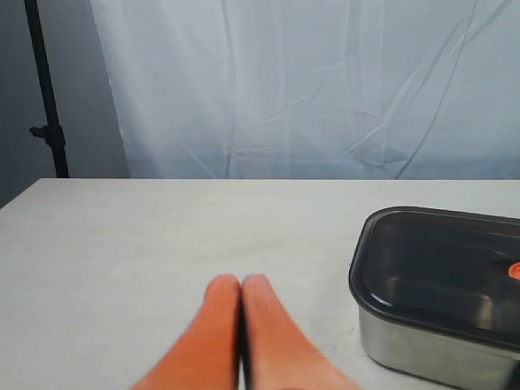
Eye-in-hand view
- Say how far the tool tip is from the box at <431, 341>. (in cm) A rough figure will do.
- The box at <431, 341> is 26 cm away.
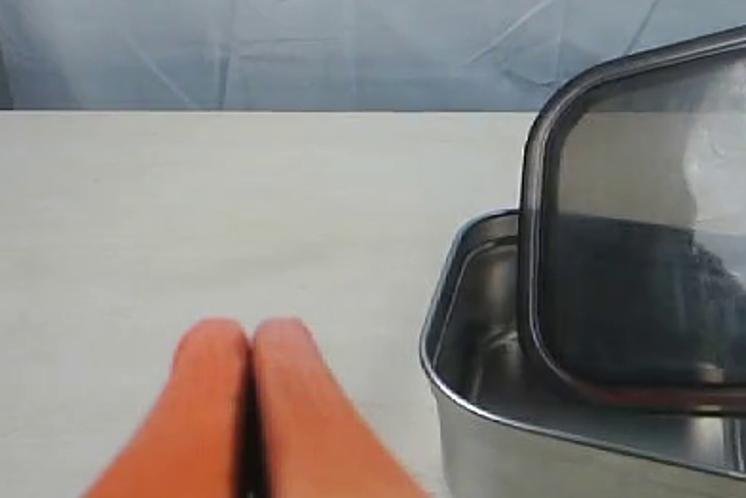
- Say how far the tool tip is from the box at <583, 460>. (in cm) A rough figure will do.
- The box at <583, 460> is 25 cm away.
